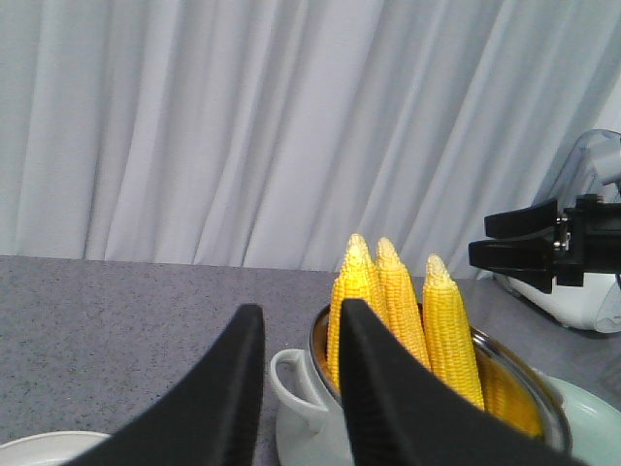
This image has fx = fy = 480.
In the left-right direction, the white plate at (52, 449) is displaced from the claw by 197 mm to the left.
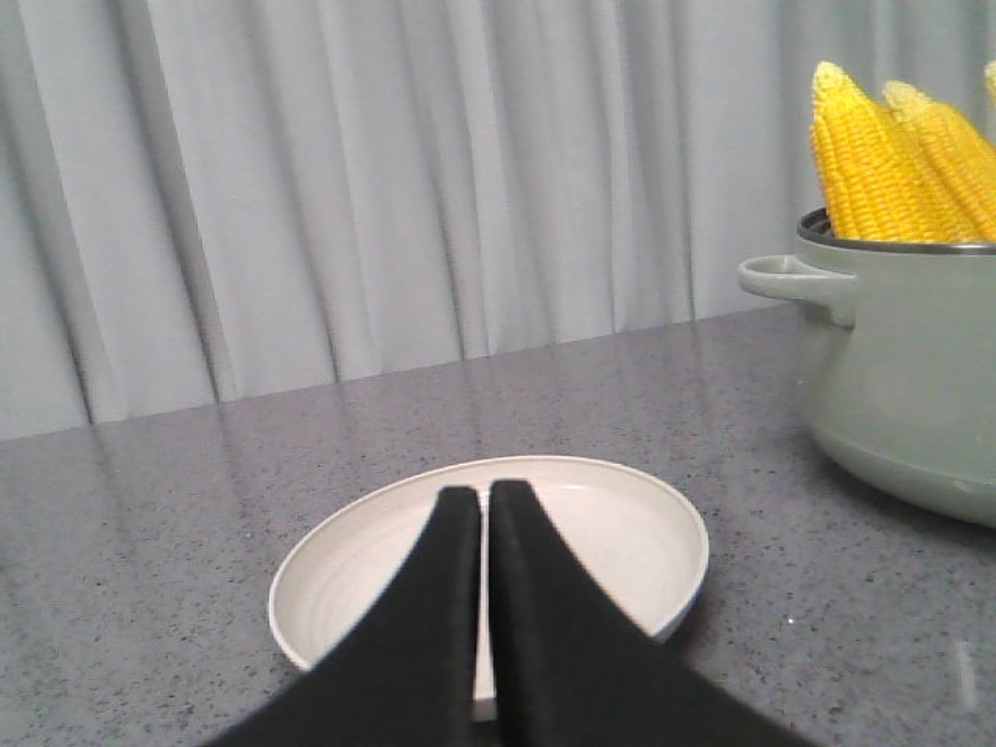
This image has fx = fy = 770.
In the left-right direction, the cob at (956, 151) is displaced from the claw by 280 mm to the right.
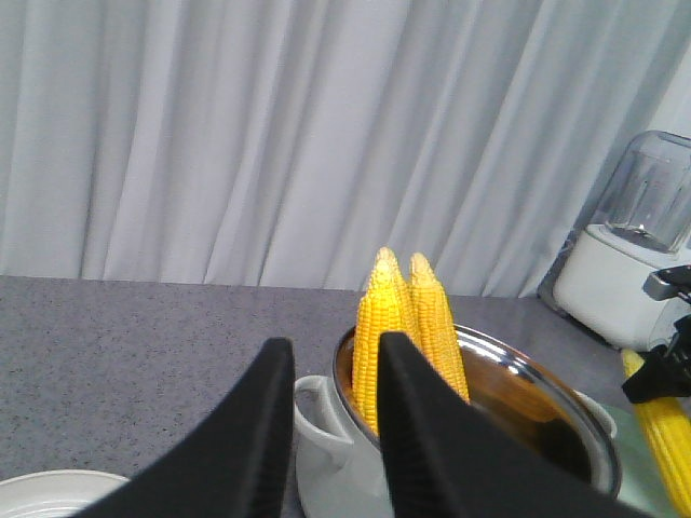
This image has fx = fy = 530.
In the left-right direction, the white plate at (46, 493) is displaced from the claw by 205 mm to the left.
